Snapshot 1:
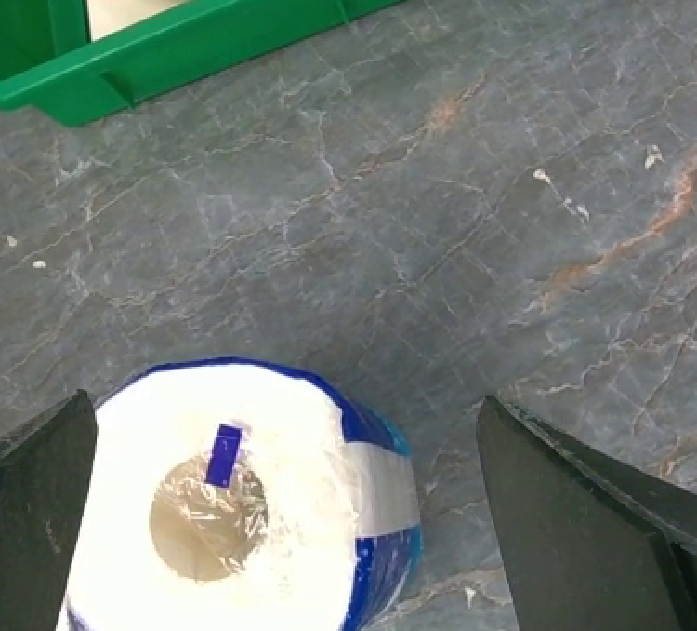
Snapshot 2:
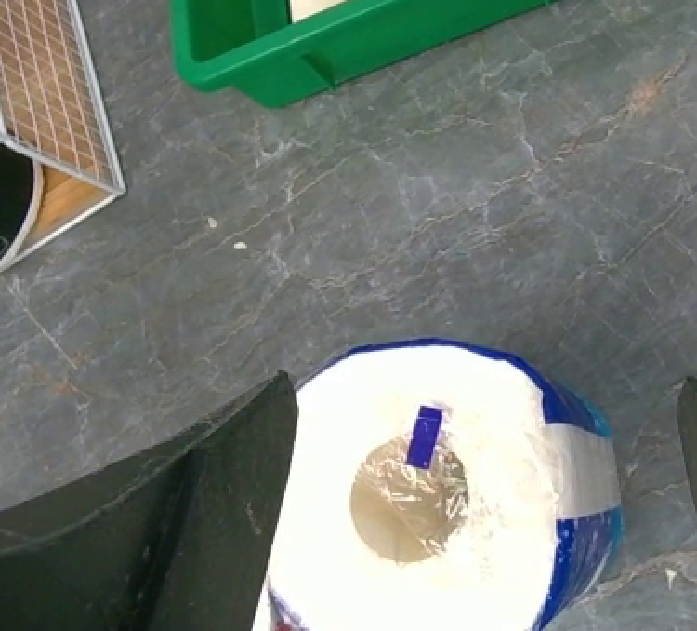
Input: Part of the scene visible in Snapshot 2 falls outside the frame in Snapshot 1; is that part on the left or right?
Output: Left.
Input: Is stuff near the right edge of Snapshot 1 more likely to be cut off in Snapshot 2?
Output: Yes.
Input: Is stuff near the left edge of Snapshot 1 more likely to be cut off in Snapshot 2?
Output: No.
